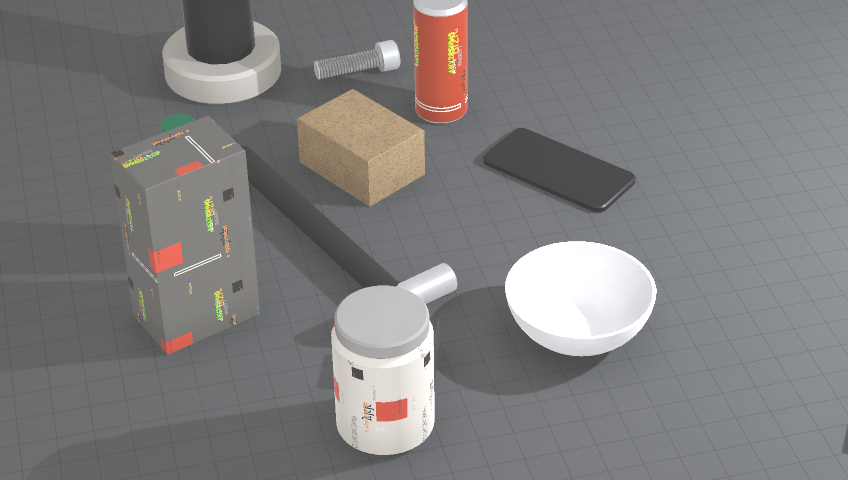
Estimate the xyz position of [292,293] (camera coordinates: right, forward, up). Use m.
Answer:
(-0.118, 1.613, -0.048)

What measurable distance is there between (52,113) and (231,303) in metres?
0.395

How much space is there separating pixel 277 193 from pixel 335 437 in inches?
12.19

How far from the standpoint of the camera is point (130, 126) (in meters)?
1.820

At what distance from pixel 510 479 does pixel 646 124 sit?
1.686ft

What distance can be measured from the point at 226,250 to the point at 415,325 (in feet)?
0.708

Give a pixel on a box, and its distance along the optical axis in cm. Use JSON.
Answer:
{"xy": [361, 147], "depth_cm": 169.5}

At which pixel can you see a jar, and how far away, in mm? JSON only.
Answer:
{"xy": [383, 370], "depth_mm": 1388}

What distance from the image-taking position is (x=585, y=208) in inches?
67.14

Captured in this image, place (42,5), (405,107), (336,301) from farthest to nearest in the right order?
(42,5), (405,107), (336,301)

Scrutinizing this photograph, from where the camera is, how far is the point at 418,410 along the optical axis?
1.430 meters

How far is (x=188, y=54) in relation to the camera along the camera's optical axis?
185.9cm

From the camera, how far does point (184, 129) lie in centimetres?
150.3

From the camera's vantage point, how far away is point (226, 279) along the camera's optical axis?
154.4cm

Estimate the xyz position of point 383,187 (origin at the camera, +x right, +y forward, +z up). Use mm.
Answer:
(-39, 1712, 50)

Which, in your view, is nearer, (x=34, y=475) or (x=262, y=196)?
(x=34, y=475)

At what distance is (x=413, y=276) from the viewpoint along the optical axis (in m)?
1.630

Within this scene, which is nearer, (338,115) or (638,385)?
(638,385)

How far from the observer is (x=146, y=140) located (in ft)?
4.894
